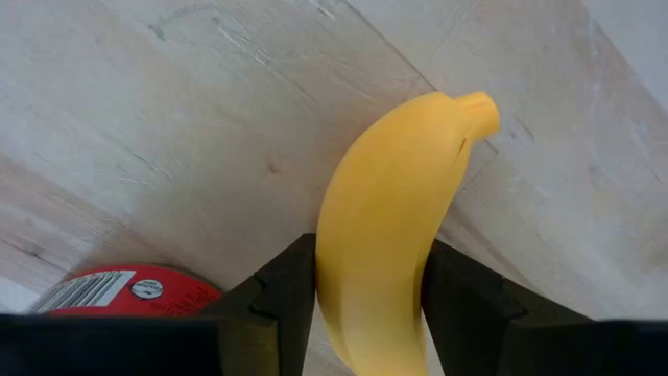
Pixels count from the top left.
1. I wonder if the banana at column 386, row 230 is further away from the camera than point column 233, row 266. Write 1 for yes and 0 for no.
0
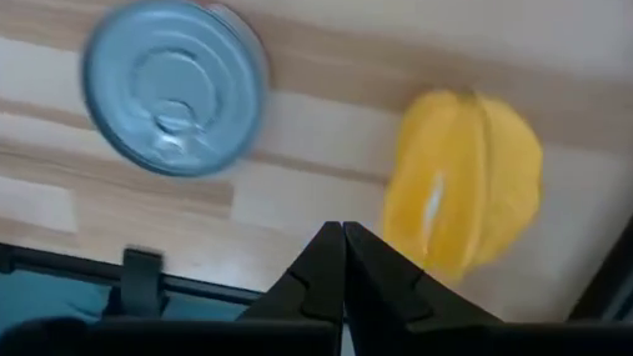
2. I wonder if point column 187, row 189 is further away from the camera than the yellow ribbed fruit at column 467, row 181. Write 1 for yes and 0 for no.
1
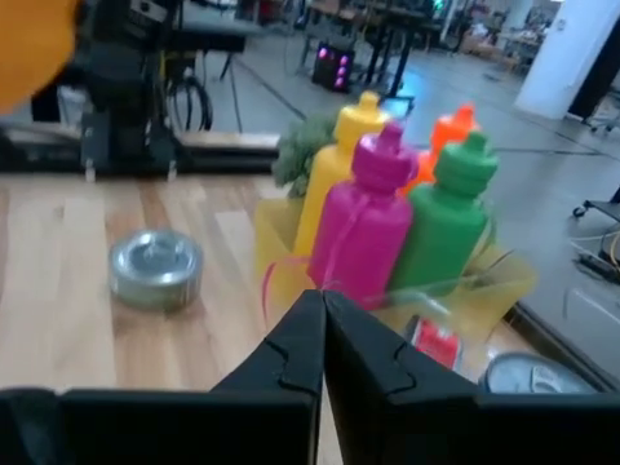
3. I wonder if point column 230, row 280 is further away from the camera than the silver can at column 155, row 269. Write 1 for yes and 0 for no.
1
